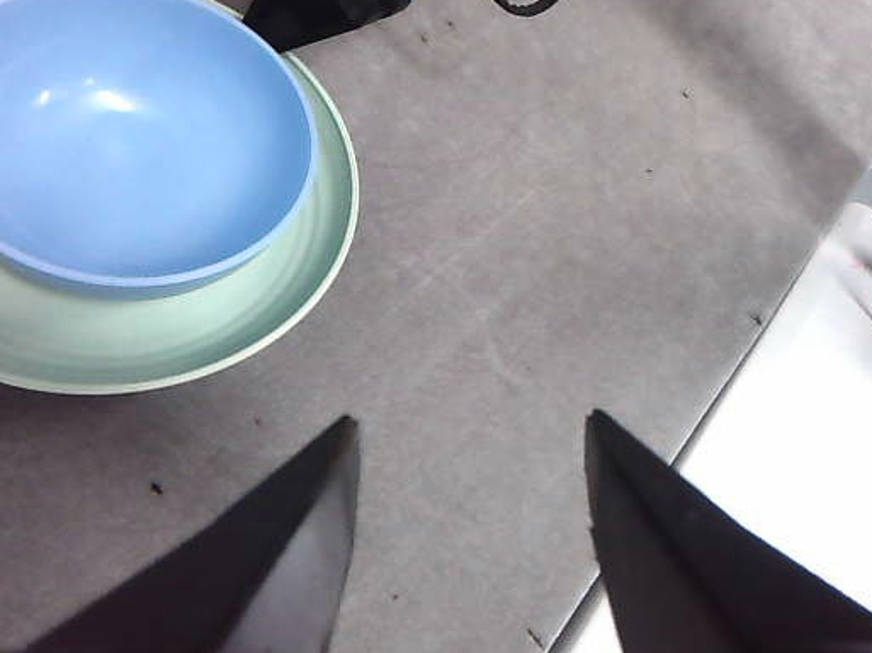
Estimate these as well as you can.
My fingers vs the green plate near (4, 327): how far apart, left to right? Round it. Tell me briefly.
Answer:
Best guess: 0.16 meters left.
Tell me the distance from the viewpoint to the green plate. Round it. Answer in a sentence.
Answer:
That's 0.27 meters.
Given the gripper's current pointing direction, how far ahead of the fingertips is the blue bowl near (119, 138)? Round it. Tell me briefly.
Answer:
Still 0.21 meters.
Left or right: where is the blue bowl relative to the jaws? Tell me briefly.
Answer:
Looks like left.
